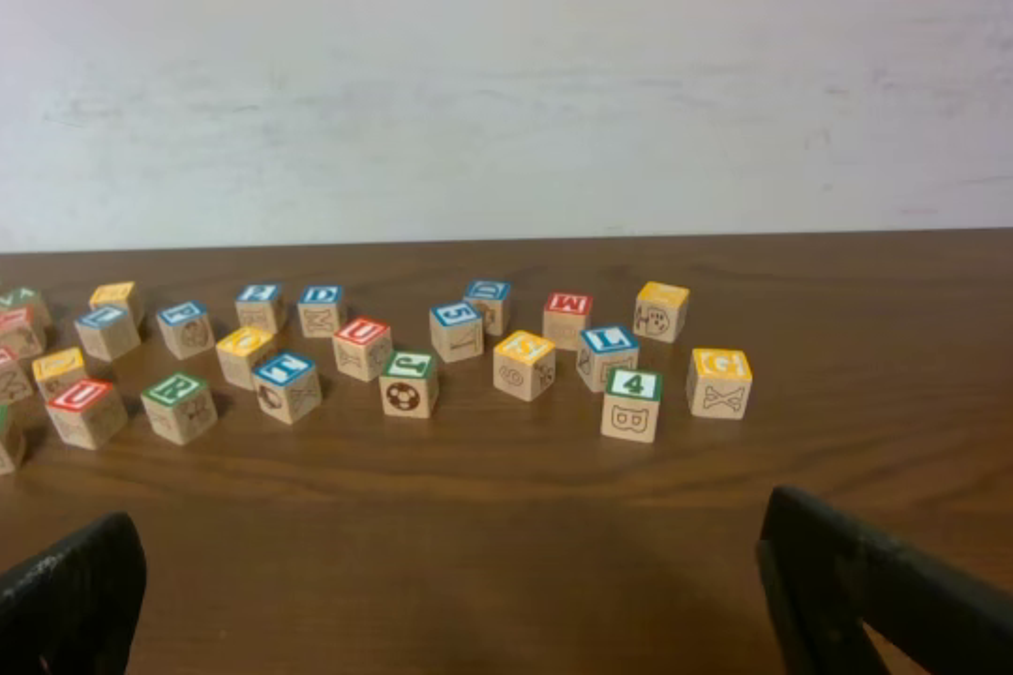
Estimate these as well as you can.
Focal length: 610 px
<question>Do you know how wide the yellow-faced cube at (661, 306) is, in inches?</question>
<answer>1.3</answer>
